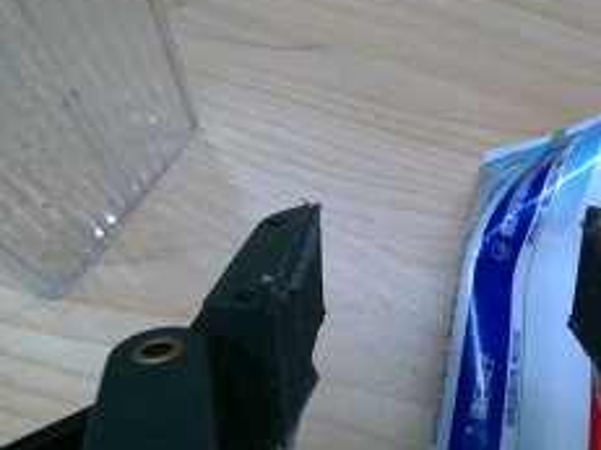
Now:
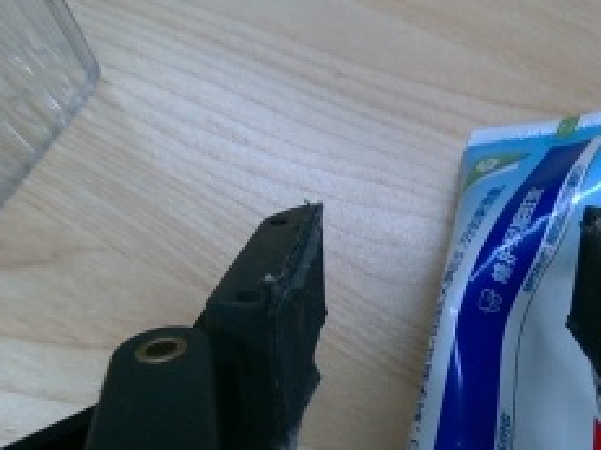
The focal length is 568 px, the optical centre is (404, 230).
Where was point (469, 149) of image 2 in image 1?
[484, 165]
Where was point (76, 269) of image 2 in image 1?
[181, 261]
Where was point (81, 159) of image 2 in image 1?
[185, 184]
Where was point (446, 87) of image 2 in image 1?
[463, 121]
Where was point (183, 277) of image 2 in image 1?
hidden
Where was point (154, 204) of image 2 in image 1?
[239, 213]
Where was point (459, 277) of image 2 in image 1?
[474, 236]
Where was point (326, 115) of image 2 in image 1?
[369, 146]
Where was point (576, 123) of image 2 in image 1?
[564, 133]
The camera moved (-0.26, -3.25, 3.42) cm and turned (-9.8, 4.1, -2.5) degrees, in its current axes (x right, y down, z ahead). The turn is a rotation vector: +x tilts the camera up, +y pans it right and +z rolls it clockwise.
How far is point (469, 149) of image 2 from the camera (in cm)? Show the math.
Same point in image 1: (484, 165)
Lens distortion: small
With the camera's turn undone = (484, 165) rotated by (9.8, -4.1, 2.5) degrees = (450, 67)
Shift in y = 67 − 149 = -82 px
Pixels from centre = 67 − 230 = -163 px
Depth = (focal length × move down − pixels from centre × move ahead) / shift = (568 × (-3.25) − (-163) × 3.42) / (-82) = (-1846 − (-557.46)) / (-82) = -1288.54 / (-82) = 15.7 cm
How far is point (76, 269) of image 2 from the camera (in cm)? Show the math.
Same point in image 1: (181, 261)
Lens distortion: small
With the camera's turn undone = (181, 261) rotated by (9.8, -4.1, 2.5) degrees = (132, 152)
Shift in y = 152 − 269 = -117 px
Pixels from centre = 152 − 230 = -78 px
Depth = (focal length × move down − pixels from centre × move ahead) / shift = (568 × (-3.25) − (-78) × 3.42) / (-117) = (-1846 − (-266.76)) / (-117) = -1579.24 / (-117) = 13.5 cm
